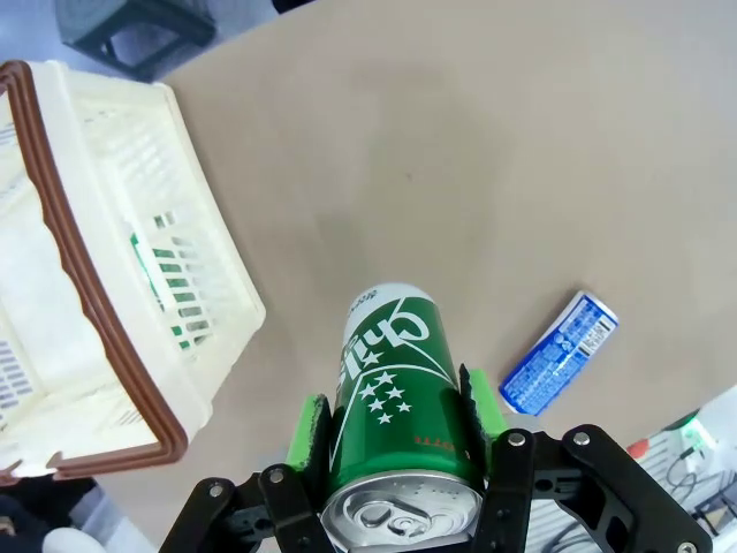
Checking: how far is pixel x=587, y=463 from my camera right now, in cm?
~8.8 cm.
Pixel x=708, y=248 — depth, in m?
~0.372 m.
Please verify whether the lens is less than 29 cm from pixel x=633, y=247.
Nope.
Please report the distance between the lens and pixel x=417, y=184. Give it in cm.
~35.9 cm.
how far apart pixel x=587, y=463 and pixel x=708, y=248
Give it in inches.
~17.6 in.
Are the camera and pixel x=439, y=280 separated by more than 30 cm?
Yep.
